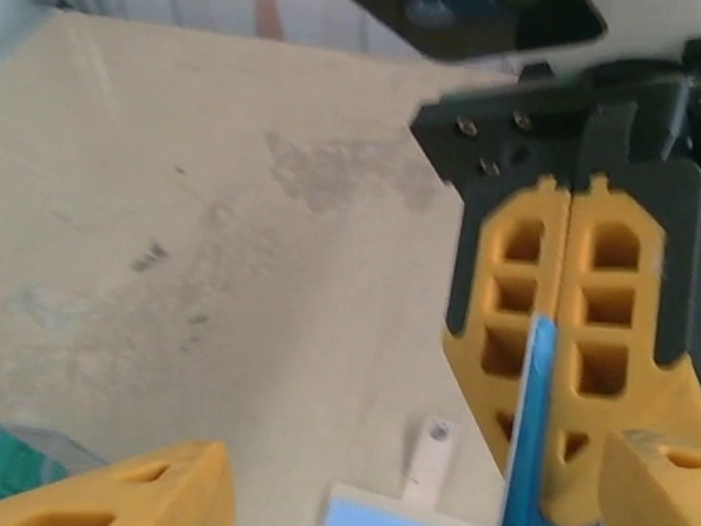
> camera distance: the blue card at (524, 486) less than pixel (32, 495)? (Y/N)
N
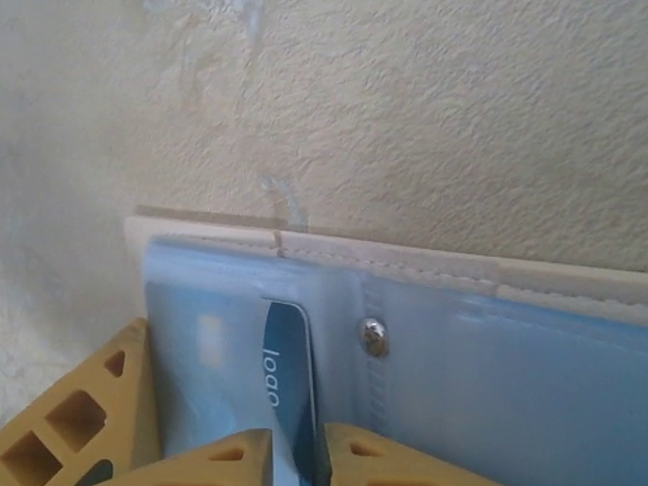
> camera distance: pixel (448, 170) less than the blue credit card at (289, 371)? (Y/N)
Y
